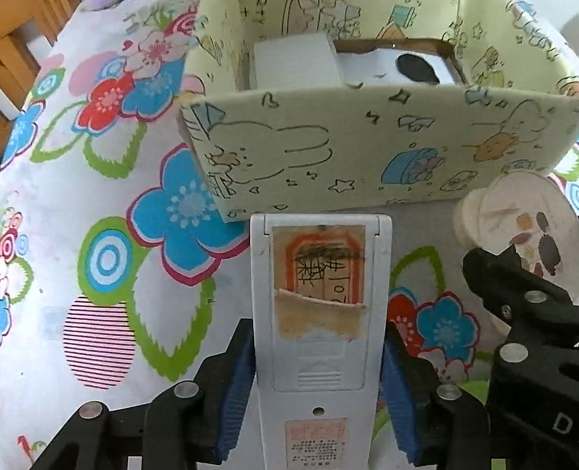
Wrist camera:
Give me the range from the camera to the spot at <432, 290>. (in cm) No need to be exact. Number only.
17
What's the range from the camera to the spot at <480, 200>? (in cm) No need to be exact. Number only.
12
How far does the spot at <162, 468> lie from the point of view of this shot? (in cm) No need to be exact. Number only.
5
Has the spot at <173, 221> got more than 10 centimetres of space between it and the camera?
yep
depth check: the spot at <134, 154> beyond the spot at <308, 394>?
yep
